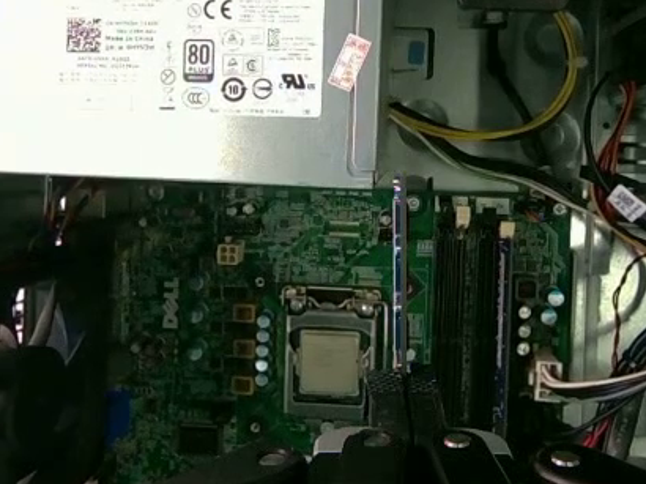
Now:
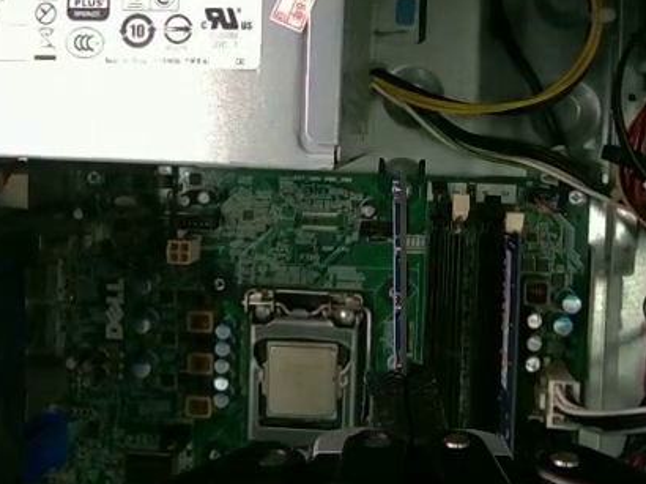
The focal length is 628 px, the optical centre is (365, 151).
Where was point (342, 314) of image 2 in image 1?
[363, 307]
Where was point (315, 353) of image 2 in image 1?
[341, 340]
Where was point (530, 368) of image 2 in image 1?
[521, 352]
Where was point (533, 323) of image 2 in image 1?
[523, 314]
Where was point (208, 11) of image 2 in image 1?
[284, 76]
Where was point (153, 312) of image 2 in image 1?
[204, 305]
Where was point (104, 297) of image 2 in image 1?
[162, 292]
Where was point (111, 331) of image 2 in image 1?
[167, 322]
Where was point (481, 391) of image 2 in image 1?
[480, 373]
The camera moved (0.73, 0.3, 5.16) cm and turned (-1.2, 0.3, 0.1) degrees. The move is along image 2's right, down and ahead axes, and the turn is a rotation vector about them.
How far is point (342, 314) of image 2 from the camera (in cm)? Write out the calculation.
Same point in image 1: (363, 307)
Lens distortion: small
Corrected for the turn = (363, 307) rotated by (1.2, -0.3, -0.1) degrees = (360, 293)
Parallax in y = 293 - 314 = -21 px
Pixels from centre = 293 - 151 = 142 px
Depth = (focal length * move down - pixels from centre * move ahead) / parallax = (628 * 0.3 - 142 * 5.16) / (-21) = (188.4 - 732.72) / (-21) = -544.32 / (-21) = 25.9 cm
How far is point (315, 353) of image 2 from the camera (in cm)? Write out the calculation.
Same point in image 1: (341, 340)
Lens distortion: small
Corrected for the turn = (341, 340) rotated by (1.2, -0.3, -0.1) degrees = (338, 326)
Parallax in y = 326 - 353 = -27 px
Pixels from centre = 326 - 151 = 175 px
Depth = (focal length * move down - pixels from centre * move ahead) / parallax = (628 * 0.3 - 175 * 5.16) / (-27) = (188.4 - 903) / (-27) = -714.6 / (-27) = 26.5 cm
